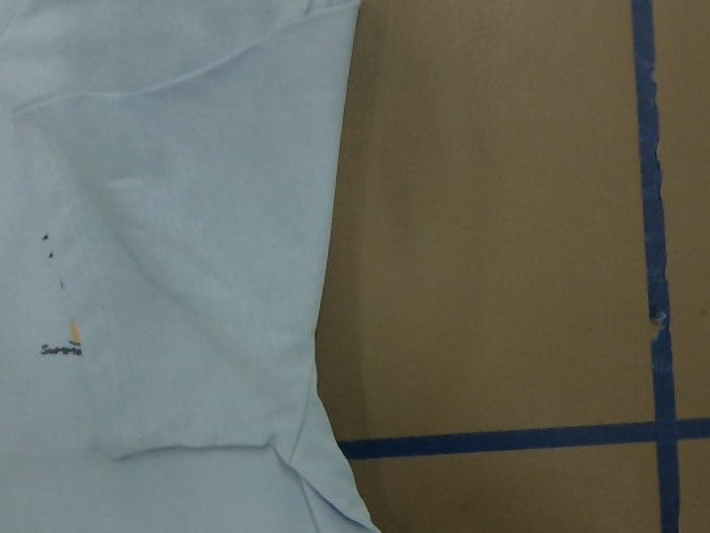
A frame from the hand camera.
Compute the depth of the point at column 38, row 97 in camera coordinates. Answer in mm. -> 310 millimetres
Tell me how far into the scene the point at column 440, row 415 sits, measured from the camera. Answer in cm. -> 30.0 centimetres
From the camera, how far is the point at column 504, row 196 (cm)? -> 29.5 centimetres
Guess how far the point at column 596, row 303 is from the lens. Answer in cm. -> 29.3 centimetres
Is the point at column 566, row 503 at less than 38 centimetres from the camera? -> yes
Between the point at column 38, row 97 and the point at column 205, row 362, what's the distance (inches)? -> 6.2 inches
